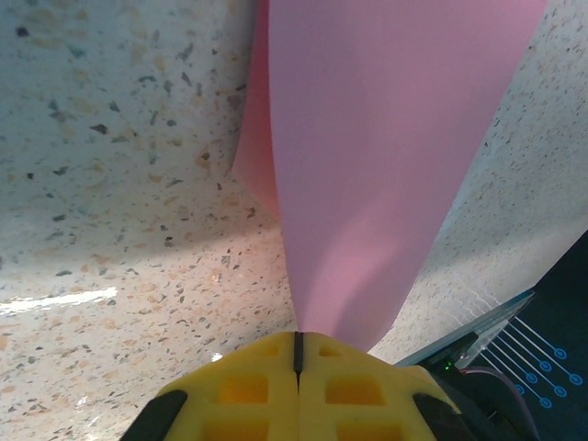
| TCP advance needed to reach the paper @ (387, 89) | 2.8cm |
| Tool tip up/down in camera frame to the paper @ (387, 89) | Up |
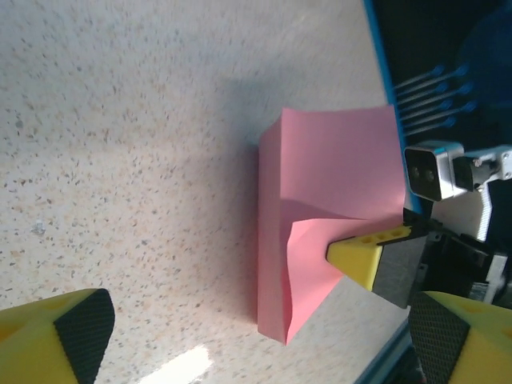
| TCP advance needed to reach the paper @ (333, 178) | 16.5cm |
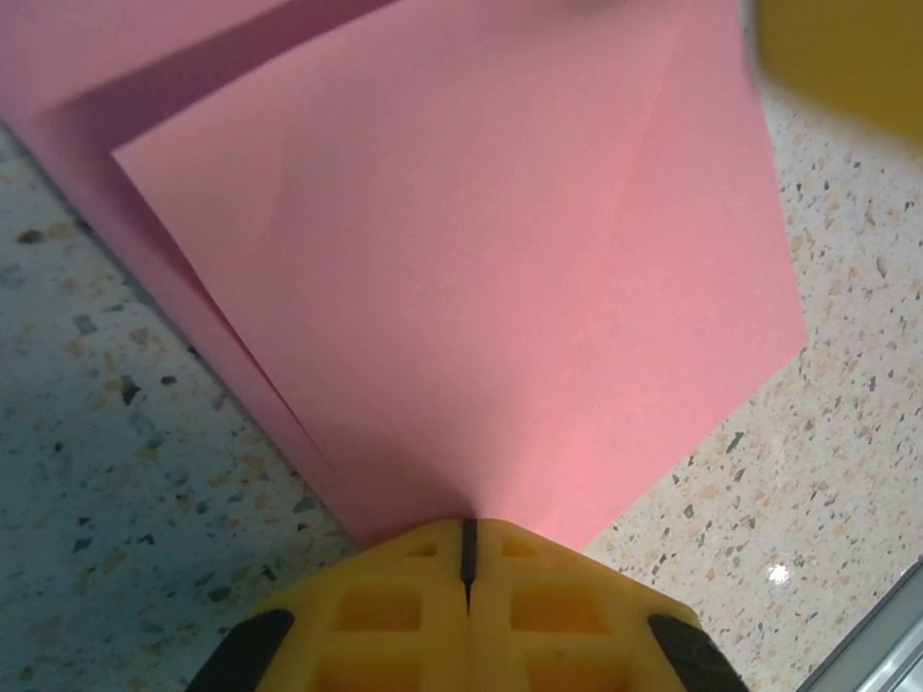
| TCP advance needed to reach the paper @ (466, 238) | 1.1cm |
